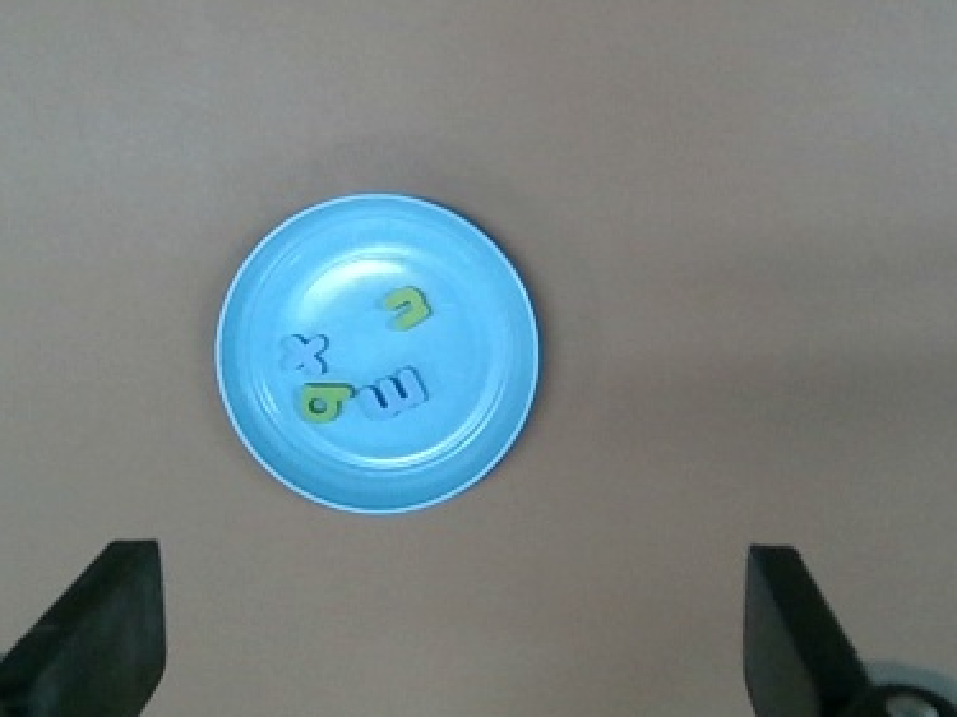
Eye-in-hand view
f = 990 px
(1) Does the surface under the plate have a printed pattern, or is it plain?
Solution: Plain, with no printed pattern
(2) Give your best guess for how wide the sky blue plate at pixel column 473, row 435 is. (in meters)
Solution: 0.201 metres
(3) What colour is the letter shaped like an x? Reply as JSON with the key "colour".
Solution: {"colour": "blue"}
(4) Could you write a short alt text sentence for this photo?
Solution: A round plate holding four small toy letters sits on a plain brown surface between two dark gripper fingers.
